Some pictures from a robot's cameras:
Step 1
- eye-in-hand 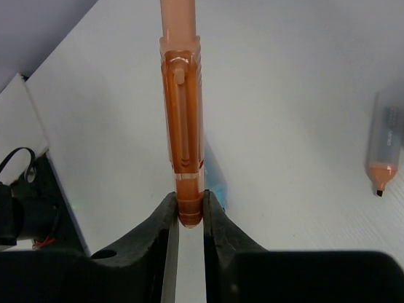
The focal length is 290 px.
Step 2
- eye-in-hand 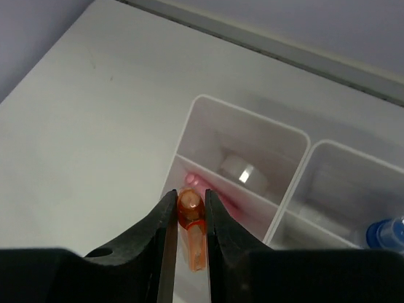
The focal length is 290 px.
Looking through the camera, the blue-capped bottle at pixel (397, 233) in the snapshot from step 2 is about 6.5 in away.
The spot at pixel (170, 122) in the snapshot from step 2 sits 15.4 in from the camera.
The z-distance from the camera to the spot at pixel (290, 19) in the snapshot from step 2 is 14.2 in.
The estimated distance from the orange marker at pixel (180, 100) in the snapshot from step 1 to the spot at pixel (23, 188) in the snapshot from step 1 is 19.4 in.
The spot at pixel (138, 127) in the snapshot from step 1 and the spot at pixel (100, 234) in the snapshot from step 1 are 6.4 in apart.
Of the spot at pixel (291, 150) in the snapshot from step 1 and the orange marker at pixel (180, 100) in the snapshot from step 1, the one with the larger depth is the spot at pixel (291, 150) in the snapshot from step 1.
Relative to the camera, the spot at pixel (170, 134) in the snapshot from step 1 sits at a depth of 4.0 in.
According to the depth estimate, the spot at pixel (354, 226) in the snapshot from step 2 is 10.4 in from the camera.
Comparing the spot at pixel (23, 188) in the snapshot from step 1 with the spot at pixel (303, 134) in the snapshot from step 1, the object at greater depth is the spot at pixel (23, 188) in the snapshot from step 1.
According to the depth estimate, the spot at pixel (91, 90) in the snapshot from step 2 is 18.3 in from the camera.
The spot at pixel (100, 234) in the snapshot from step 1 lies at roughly 15.9 in from the camera.
